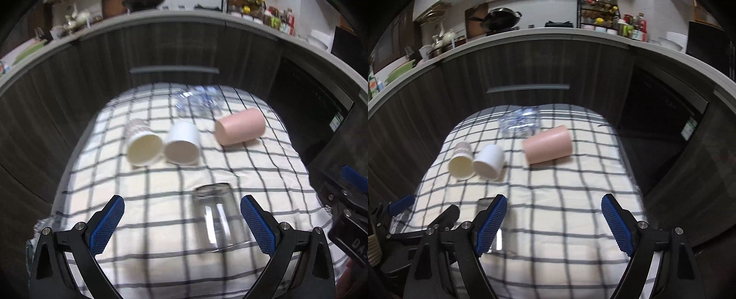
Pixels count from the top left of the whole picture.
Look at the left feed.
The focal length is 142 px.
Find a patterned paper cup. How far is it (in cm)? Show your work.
Pixel: (142, 143)
Edge pixels: (125, 143), (162, 141)
Apparent span = sqrt((162 - 125)^2 + (143 - 141)^2) = 37 px
Physical span ≈ 6.5 cm
Depth = focal length * physical span / apparent span = 142 * 6.5 / 37 = 24.9 cm
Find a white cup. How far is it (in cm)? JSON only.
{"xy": [183, 147], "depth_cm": 23.8}
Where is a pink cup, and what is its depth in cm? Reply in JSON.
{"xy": [239, 130], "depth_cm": 27.1}
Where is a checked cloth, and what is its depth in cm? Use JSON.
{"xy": [161, 197], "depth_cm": 23.2}
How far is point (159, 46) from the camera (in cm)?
64.5
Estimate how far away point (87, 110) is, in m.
0.888
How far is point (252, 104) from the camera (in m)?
0.424
